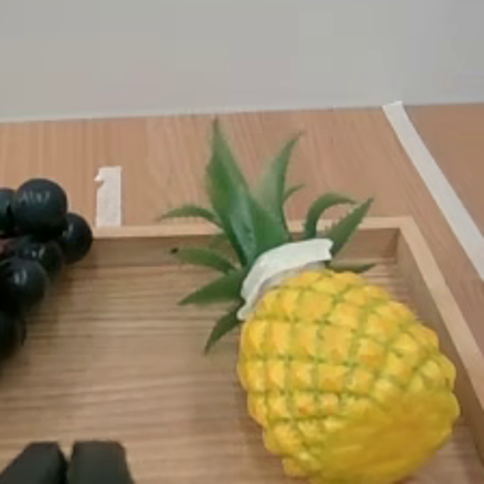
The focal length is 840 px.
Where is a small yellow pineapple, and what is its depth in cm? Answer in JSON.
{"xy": [345, 373], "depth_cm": 22.7}
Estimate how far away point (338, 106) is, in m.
0.494
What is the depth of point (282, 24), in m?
0.464
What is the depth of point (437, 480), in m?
0.261
